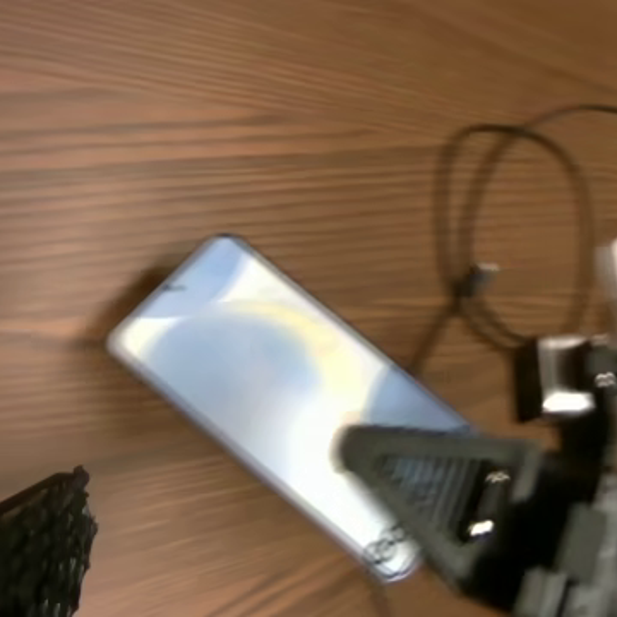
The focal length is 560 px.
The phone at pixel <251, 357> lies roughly 6.1 inches from the fingertips.
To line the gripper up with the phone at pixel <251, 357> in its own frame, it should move 1.9 inches left and 2.1 inches down.
